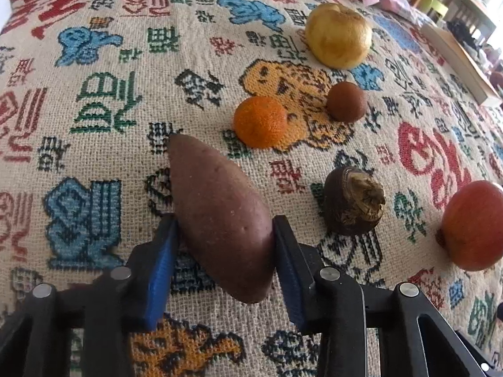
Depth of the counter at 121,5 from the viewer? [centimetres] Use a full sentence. The range from the camera to the counter at 121,5 is 23.2 cm.
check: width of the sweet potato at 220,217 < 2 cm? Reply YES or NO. NO
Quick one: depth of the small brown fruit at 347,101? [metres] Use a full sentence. In camera coordinates, the small brown fruit at 347,101 has a depth of 0.181 m.
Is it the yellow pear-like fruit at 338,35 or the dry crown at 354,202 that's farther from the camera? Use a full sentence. Comparing how far the yellow pear-like fruit at 338,35 and the dry crown at 354,202 are from the camera, the farther is the yellow pear-like fruit.
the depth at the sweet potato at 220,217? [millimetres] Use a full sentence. Looking through the camera, the sweet potato at 220,217 is about 104 mm away.
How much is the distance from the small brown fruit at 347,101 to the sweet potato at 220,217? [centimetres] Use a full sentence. Between the small brown fruit at 347,101 and the sweet potato at 220,217, the distance is 13.4 cm.
